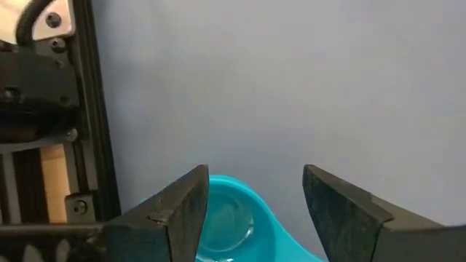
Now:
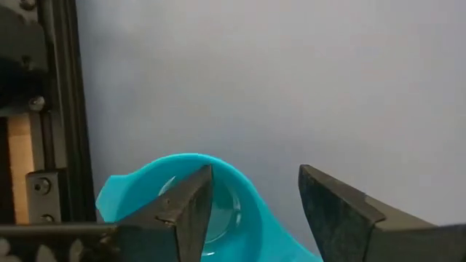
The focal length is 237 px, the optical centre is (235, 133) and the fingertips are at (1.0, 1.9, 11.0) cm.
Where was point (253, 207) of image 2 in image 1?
[266, 221]
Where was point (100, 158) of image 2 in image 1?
[124, 178]
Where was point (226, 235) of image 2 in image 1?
[240, 245]
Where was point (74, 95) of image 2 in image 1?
[100, 123]
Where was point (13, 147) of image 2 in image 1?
[49, 173]
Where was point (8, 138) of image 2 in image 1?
[43, 165]
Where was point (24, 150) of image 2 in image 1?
[60, 176]
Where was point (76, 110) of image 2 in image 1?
[102, 137]
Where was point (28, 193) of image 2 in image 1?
[67, 215]
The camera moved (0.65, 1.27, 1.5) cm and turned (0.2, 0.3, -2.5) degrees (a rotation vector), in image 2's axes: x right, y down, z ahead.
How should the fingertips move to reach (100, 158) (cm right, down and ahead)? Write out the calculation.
Same point in image 1: (124, 178)
Lens distortion: small
Corrected for the turn = (124, 178) rotated by (-0.2, -0.3, 2.5) degrees = (121, 174)
Disparity in x = 121 − 100 = 21 px
Pixels from centre = 121 − 235 = -114 px
Depth = (focal length × move right − pixels from centre × move ahead) ÷ disparity = (237 × 0.65 − (-114) × 1.5) ÷ 21 = (154.05 − (-171)) ÷ 21 = 325.05 ÷ 21 = 15.5 cm
Right of the camera = (x − centre x) × depth ÷ focal length = (100 − 235) × 15.5 ÷ 237 = -8.8 cm
Down from the camera = (y − centre y) × depth ÷ focal length = (158 − 133) × 15.5 ÷ 237 = 1.6 cm
Offset = (right, down, depth) − fingertips = (-8.8, 1.6, 15.5) − (1.0, 1.9, 11.0) = (-9.8, -0.3, 4.5) cm
Would closing now pinch that exact spot? no
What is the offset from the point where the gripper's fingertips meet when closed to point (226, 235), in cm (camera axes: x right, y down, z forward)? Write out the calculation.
Same point in image 1: (240, 245)
Lens distortion: small, but the point shifts too little to triangulate reliably
Depth ≈ 13.9 cm
Right of the camera = (x − centre x) × depth ÷ focal length = (226 − 235) × 13.9 ÷ 237 = -0.5 cm
Down from the camera = (y − centre y) × depth ÷ focal length = (235 − 133) × 13.9 ÷ 237 = 6.0 cm
Offset = (right, down, depth) − fingertips = (-0.5, 6.0, 13.9) − (1.0, 1.9, 11.0) = (-1.5, 4.1, 2.9) cm
Would closing now pinch that exact spot? no
